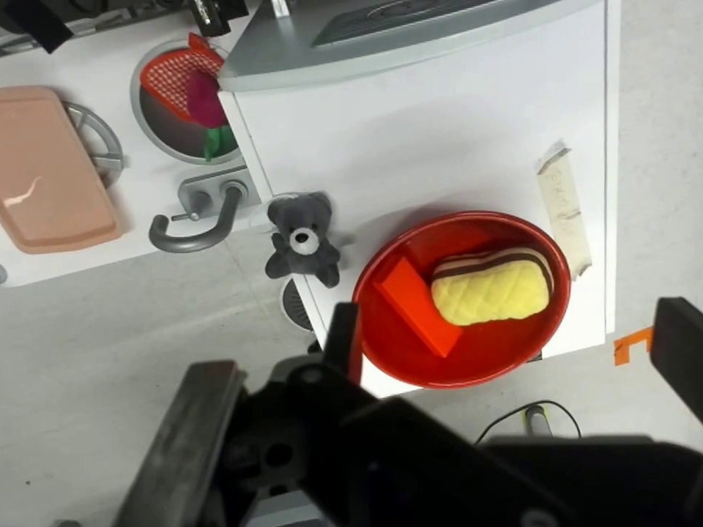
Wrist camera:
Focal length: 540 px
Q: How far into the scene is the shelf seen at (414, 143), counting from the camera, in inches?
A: I'd estimate 14.6 inches.
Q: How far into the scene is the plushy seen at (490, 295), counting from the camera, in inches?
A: I'd estimate 14.9 inches.
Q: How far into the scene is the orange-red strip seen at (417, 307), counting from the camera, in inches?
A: I'd estimate 16.1 inches.
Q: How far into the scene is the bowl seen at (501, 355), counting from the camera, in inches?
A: I'd estimate 16.6 inches.
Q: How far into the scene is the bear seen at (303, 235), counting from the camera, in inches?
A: I'd estimate 14.0 inches.
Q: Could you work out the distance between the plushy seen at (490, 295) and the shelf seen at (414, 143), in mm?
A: Close to 119 millimetres.
